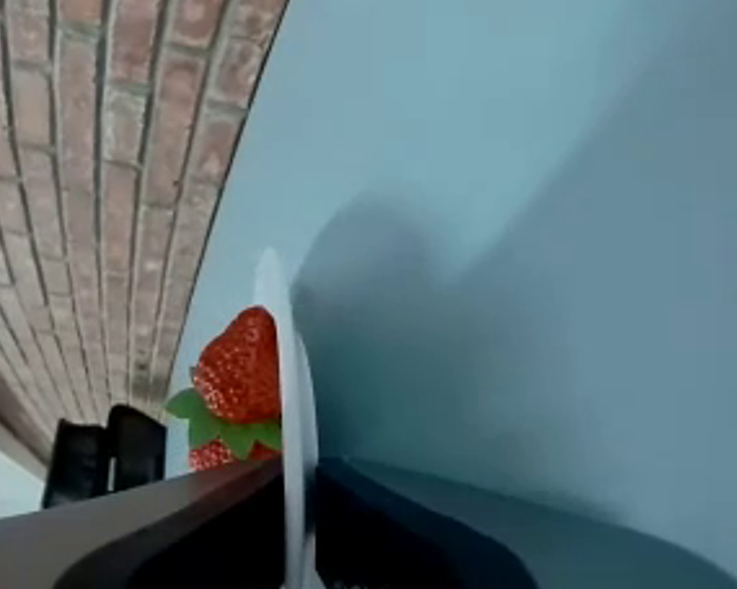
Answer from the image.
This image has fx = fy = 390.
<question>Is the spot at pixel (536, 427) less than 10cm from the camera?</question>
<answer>Yes.</answer>
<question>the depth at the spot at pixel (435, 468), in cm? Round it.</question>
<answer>I'd estimate 10cm.</answer>
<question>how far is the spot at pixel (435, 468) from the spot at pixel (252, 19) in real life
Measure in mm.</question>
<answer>I'd say 415mm.</answer>
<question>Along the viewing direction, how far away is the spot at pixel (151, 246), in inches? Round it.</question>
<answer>Close to 22in.</answer>
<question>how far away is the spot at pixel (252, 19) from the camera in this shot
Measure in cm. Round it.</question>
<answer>I'd estimate 32cm.</answer>
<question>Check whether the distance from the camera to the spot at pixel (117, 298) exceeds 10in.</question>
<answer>Yes.</answer>
